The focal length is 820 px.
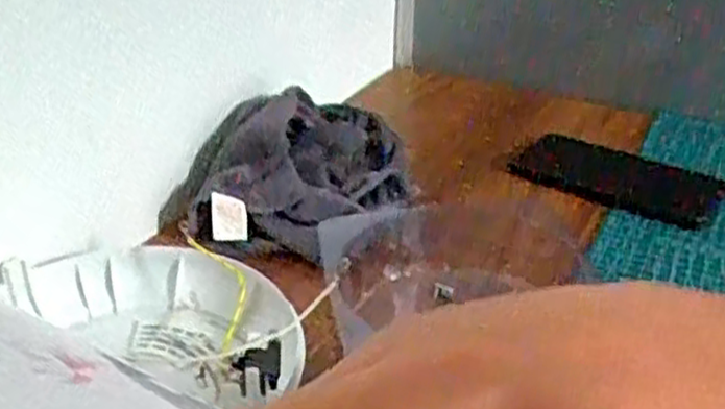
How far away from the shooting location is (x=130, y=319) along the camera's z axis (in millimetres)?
534

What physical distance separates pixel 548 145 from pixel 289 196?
26.9 cm

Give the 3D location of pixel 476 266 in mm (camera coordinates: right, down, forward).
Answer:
(81, 44, 588)

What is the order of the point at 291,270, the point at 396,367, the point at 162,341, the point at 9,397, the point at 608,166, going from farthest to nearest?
the point at 608,166 → the point at 291,270 → the point at 162,341 → the point at 9,397 → the point at 396,367

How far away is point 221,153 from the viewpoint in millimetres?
641

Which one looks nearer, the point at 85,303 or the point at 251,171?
the point at 85,303

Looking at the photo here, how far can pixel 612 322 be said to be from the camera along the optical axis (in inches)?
7.35

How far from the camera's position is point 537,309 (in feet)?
0.612

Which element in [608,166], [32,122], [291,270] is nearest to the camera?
[291,270]

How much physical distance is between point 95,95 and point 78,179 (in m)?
0.113

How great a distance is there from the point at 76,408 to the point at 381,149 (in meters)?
0.560

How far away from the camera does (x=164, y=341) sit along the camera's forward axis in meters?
0.506

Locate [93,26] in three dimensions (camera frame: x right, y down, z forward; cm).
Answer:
(-34.2, -22.6, 104.7)

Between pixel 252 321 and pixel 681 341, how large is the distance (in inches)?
14.44

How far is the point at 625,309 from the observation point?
193 mm

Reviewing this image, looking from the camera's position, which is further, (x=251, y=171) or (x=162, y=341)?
(x=251, y=171)

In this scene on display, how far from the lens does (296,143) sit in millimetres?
684

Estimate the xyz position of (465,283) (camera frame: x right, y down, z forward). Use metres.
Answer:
(0.074, 0.056, 0.591)

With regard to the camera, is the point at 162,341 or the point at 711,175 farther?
the point at 711,175

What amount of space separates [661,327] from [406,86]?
843mm

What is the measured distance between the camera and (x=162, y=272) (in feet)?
1.797

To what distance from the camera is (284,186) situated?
2.132 feet

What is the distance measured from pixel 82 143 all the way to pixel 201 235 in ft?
1.785
